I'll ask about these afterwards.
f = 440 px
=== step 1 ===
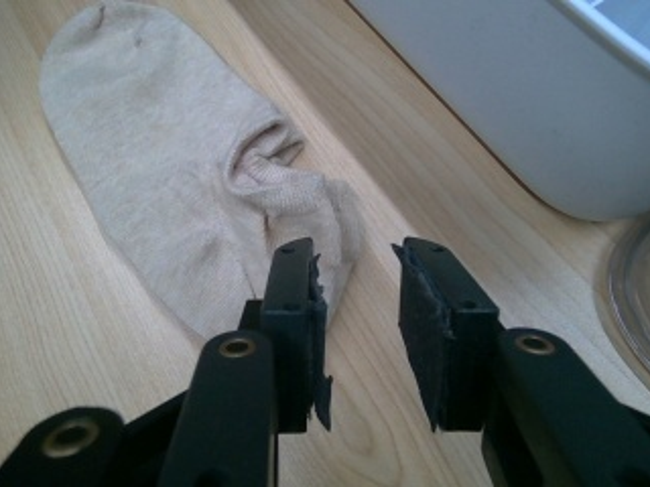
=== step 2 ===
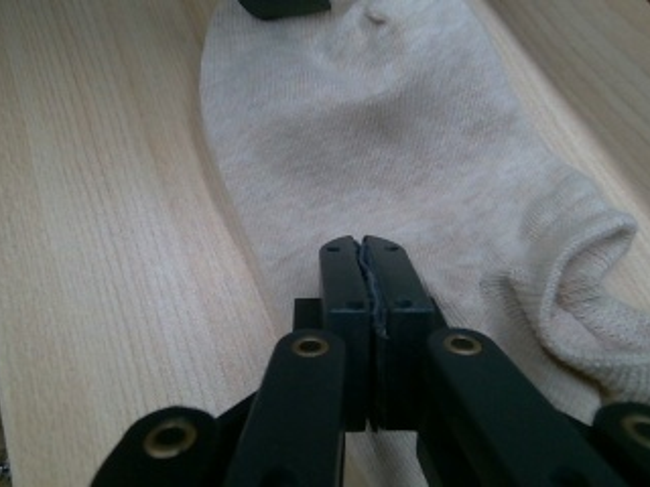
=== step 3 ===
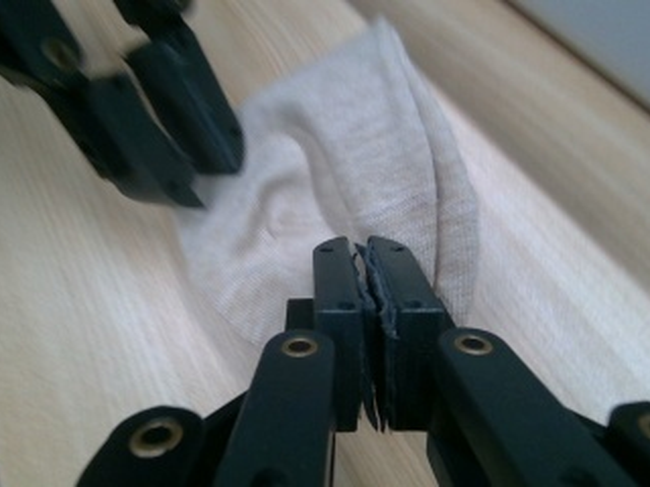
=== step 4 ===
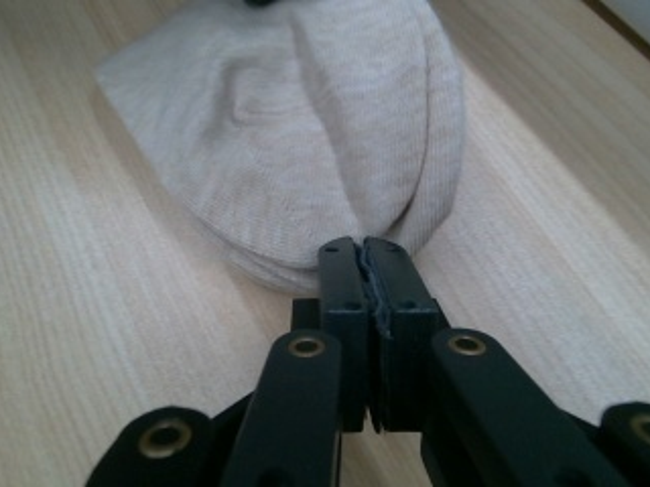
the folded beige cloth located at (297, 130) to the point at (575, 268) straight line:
0.079 m
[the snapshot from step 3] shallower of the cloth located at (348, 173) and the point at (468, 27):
the cloth located at (348, 173)
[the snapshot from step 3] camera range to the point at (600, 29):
0.138 m
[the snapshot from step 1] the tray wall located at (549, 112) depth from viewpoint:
0.131 m
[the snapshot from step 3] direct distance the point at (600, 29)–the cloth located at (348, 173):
0.100 m
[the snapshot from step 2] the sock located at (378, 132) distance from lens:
0.132 m
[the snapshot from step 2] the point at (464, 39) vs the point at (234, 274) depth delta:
0.022 m
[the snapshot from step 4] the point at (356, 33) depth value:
0.104 m
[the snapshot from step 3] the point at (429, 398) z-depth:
0.067 m
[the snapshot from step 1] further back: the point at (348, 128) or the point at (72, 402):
the point at (348, 128)
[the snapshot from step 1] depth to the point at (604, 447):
0.049 m
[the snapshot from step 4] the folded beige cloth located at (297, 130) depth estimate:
0.103 m
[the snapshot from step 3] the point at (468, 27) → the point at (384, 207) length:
0.104 m
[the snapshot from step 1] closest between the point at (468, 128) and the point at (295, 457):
the point at (295, 457)
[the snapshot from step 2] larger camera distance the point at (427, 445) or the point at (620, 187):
the point at (620, 187)
